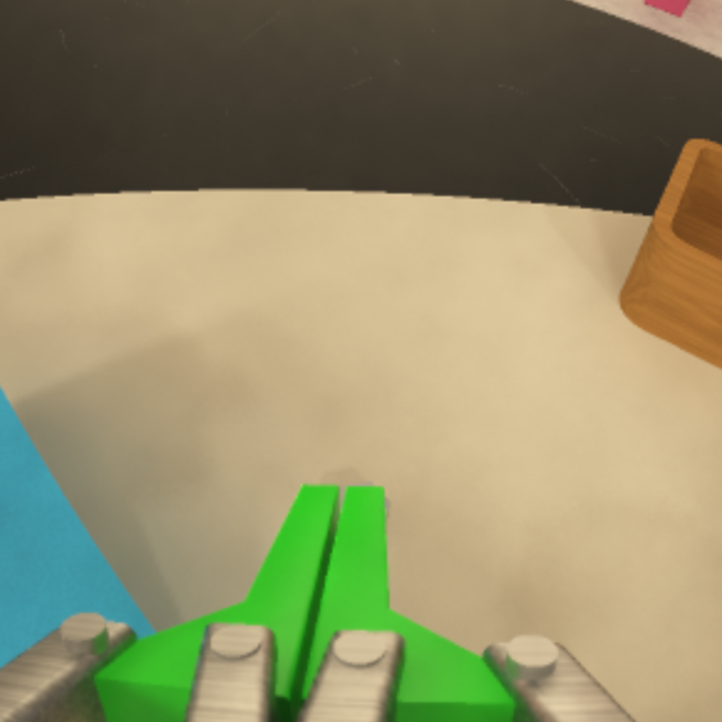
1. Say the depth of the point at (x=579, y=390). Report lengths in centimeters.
approx. 20.4 cm
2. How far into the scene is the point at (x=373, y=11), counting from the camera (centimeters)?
approx. 37.4 cm
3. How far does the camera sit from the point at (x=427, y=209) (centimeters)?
approx. 25.4 cm
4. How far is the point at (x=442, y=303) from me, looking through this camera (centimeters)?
approx. 22.3 cm
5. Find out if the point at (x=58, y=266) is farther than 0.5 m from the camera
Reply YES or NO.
NO
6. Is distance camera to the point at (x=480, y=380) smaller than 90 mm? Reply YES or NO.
NO
